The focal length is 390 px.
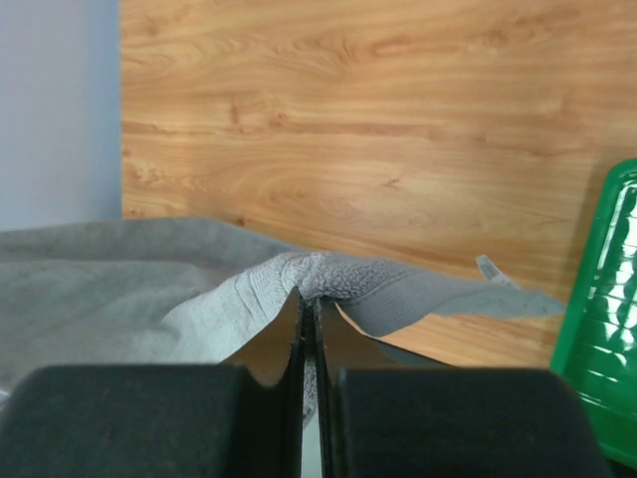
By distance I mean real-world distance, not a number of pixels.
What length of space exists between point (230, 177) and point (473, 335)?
420 millimetres

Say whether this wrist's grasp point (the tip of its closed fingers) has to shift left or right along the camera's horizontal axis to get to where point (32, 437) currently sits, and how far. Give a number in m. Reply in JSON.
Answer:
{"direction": "left", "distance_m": 0.021}

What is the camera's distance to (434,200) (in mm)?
442

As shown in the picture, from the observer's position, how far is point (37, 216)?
2.418ft

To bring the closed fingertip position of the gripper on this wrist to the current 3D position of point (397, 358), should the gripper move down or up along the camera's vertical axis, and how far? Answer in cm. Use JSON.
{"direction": "down", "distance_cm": 13.3}

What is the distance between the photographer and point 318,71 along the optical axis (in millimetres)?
502

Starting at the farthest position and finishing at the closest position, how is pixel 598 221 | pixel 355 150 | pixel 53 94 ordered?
pixel 53 94 → pixel 355 150 → pixel 598 221

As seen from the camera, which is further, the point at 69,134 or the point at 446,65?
the point at 69,134

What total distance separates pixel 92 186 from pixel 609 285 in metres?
0.89

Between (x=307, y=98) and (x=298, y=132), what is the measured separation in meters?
0.05

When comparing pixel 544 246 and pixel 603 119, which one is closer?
pixel 603 119

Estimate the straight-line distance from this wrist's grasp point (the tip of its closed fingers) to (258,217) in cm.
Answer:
46.0

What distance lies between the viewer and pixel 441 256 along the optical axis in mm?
446

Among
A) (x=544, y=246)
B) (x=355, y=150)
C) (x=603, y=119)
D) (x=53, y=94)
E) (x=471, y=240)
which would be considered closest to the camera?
(x=603, y=119)

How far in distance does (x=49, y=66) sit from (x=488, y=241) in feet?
2.62

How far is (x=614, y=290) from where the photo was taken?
351mm

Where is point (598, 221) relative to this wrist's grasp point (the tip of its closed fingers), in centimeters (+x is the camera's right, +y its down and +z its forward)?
(23.4, -3.3, 16.2)

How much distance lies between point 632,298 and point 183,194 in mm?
641

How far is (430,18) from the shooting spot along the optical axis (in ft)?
1.37

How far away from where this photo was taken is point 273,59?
0.54m

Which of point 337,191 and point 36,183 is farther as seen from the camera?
point 36,183

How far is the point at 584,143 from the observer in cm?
35.6

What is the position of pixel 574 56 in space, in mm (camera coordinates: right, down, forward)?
(241, -167, 351)

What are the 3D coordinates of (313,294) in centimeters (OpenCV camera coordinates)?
(0.0, 1.9, 12.9)

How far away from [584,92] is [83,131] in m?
0.83

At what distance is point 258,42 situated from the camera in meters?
0.55

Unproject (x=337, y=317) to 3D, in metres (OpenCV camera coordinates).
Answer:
(0.006, 0.022, 0.105)
